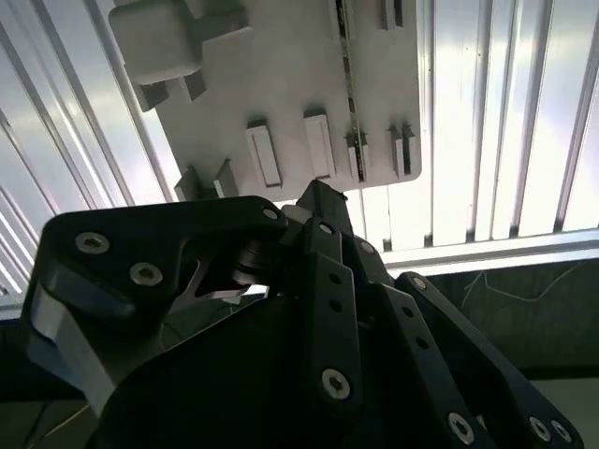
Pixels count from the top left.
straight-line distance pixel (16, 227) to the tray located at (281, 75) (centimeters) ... 31.6
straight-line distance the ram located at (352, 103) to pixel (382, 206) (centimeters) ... 10.4
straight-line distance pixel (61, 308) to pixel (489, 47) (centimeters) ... 30.7
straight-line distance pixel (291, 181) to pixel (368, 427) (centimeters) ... 26.6
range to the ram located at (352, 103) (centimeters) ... 28.6
